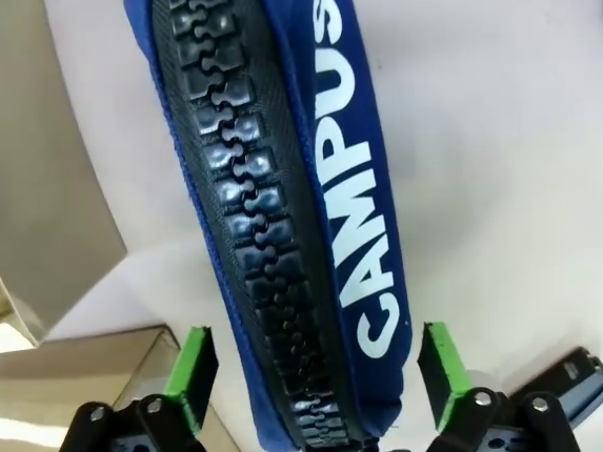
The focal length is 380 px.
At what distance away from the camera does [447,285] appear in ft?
0.609

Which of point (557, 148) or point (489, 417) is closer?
point (489, 417)

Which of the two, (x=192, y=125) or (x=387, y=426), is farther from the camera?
(x=387, y=426)

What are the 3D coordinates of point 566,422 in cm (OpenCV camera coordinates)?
(6.9, 5.0, 7.3)

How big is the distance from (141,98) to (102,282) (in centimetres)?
10.9

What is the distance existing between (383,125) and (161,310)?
0.155 metres

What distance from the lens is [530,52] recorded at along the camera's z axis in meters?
0.142

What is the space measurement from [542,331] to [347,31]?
195mm

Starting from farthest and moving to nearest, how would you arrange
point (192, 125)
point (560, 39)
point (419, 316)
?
point (419, 316), point (560, 39), point (192, 125)

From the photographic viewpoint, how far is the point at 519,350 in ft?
0.646

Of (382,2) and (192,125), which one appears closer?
(192,125)

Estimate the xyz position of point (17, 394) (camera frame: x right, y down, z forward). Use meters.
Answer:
(-0.180, 0.105, 0.177)

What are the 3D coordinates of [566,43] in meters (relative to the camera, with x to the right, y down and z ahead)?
(0.127, -0.089, 0.137)

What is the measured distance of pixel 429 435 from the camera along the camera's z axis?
0.741ft

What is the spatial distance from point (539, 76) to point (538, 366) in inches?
6.81

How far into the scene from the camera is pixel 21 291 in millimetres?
116

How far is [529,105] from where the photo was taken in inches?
5.94

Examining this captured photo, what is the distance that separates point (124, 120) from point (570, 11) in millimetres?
226

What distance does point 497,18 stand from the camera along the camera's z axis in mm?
139

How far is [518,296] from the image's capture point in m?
0.185

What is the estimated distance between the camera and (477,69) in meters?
0.149

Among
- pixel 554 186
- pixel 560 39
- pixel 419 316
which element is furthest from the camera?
pixel 419 316

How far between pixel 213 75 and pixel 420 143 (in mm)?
116
